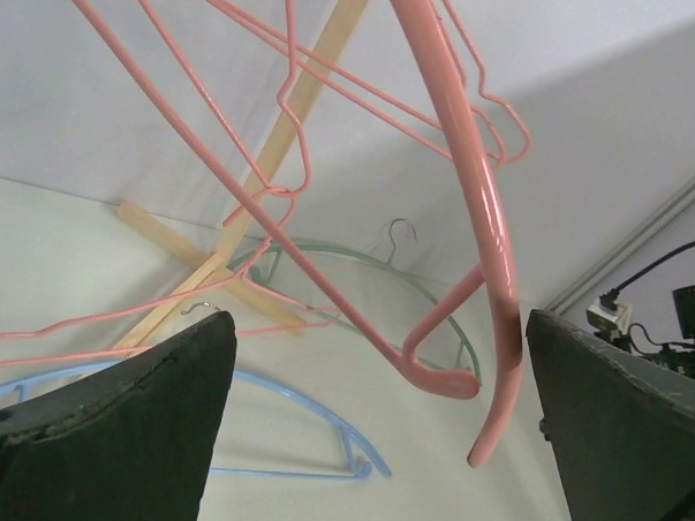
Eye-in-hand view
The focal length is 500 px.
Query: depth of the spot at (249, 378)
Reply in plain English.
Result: Judging by eye, the spot at (249, 378) is 565 mm from the camera.
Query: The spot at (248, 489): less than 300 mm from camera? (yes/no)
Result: No.
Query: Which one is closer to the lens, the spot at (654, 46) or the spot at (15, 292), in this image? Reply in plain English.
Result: Of the two, the spot at (654, 46) and the spot at (15, 292), the one nearest the camera is the spot at (15, 292).
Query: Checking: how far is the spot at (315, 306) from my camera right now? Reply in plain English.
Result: The spot at (315, 306) is at a depth of 705 mm.
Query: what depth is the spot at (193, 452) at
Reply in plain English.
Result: From the viewpoint of this photo, the spot at (193, 452) is 118 mm away.
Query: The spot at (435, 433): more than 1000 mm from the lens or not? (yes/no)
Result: No.
